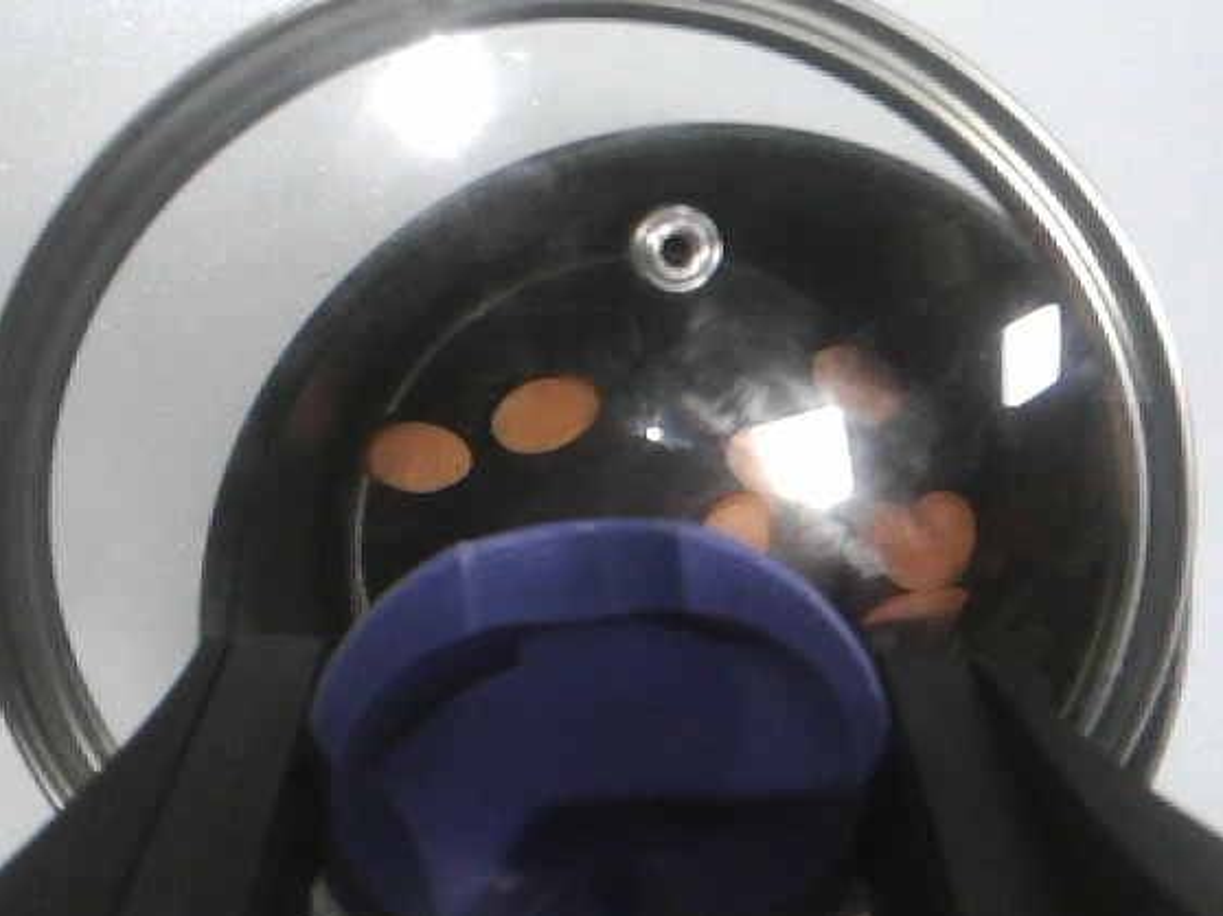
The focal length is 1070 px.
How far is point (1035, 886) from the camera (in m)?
0.083
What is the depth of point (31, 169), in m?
0.257
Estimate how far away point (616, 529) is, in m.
0.093
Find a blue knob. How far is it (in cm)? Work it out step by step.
Location: (601, 733)
Edge pixels: (331, 788), (887, 731)
Size in pixels = sqrt((887 - 331)**2 + (788 - 731)**2) = 559 px
Actual size ~ 5.1 cm
Distance from the camera = focal length * actual size / size in pixels = 1070 * 5.1 / 559 = 9.8 cm
